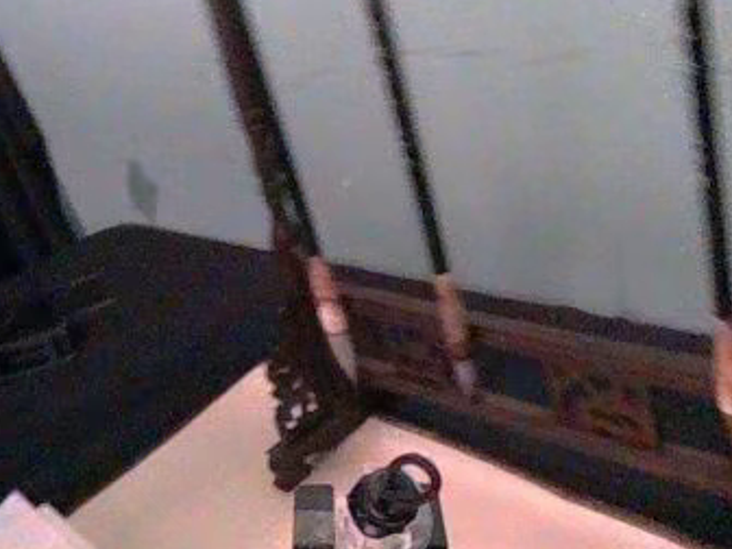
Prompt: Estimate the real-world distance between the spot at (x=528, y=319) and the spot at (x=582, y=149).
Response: ~12.9 cm

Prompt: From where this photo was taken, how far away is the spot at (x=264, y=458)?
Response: ~52.0 cm

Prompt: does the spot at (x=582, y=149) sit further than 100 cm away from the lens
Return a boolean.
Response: False

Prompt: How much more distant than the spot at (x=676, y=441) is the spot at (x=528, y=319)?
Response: ~22.4 cm

